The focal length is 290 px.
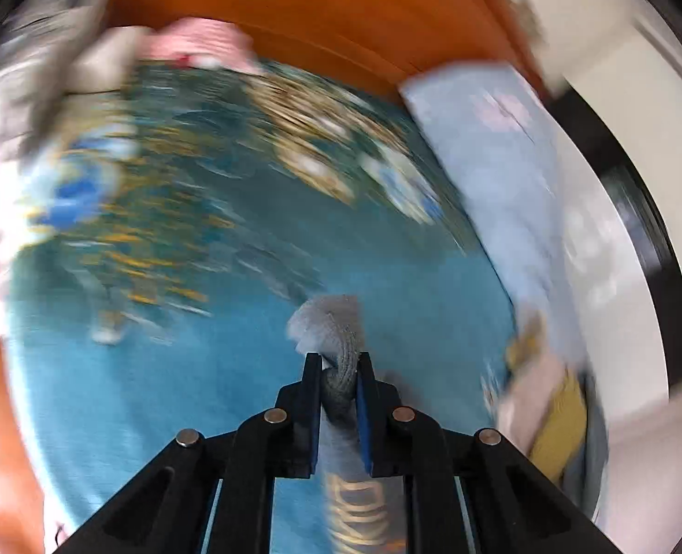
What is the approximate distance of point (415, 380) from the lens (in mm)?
287

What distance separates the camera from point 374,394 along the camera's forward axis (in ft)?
0.29

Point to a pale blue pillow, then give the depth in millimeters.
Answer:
[496, 164], 608 millimeters

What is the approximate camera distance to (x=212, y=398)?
16.7 cm

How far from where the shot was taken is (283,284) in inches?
9.76

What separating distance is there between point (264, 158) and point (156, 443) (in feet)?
1.04

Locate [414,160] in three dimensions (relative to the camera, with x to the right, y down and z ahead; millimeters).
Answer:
(170, -268, 603)

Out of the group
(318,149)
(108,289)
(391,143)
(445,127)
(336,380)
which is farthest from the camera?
(445,127)

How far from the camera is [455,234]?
1.766ft

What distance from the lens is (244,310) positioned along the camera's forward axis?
0.700 ft

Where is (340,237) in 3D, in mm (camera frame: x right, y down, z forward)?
(-1, -46, 326)

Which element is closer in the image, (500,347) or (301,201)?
(301,201)

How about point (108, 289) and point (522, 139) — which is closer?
point (108, 289)

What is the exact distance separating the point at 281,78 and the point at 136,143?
14.14 inches

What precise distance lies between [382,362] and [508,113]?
777 mm

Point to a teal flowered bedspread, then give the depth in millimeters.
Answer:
(224, 227), 239 millimeters

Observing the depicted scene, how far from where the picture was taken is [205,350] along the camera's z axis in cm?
18.0

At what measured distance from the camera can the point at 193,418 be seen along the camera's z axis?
152mm

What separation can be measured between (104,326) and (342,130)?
47.8cm
